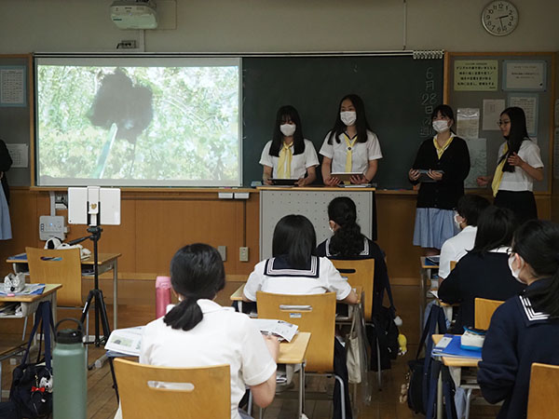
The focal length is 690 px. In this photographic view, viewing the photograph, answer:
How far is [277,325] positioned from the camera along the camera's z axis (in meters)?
2.67

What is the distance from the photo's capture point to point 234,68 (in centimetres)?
675

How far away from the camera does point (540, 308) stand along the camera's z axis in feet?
6.90

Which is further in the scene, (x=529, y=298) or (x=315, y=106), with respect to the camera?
(x=315, y=106)

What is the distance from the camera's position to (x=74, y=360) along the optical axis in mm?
1877

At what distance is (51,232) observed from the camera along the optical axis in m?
6.93

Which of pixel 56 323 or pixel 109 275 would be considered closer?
pixel 56 323

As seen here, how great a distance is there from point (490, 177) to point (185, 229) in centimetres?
298

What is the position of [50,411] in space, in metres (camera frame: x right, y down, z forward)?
(-1.16, 1.02, 3.48)

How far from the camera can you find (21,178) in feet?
23.0

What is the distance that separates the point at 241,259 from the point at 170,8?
2.56 m

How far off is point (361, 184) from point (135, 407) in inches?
157

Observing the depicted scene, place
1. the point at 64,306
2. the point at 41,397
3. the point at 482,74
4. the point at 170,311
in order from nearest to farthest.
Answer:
the point at 170,311 < the point at 41,397 < the point at 64,306 < the point at 482,74

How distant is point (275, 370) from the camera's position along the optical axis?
2.12m

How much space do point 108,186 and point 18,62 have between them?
5.11 ft

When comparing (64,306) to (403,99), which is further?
(403,99)

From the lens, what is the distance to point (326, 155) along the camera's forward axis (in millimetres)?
6301

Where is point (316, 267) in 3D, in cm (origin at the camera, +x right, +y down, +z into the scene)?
(17, 27, 324)

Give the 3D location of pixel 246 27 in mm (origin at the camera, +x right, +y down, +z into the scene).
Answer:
(-324, -1783, 6742)

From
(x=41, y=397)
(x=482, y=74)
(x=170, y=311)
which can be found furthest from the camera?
(x=482, y=74)

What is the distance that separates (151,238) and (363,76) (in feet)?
8.65

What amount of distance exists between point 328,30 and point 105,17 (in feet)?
7.29

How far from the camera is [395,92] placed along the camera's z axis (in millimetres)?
6578
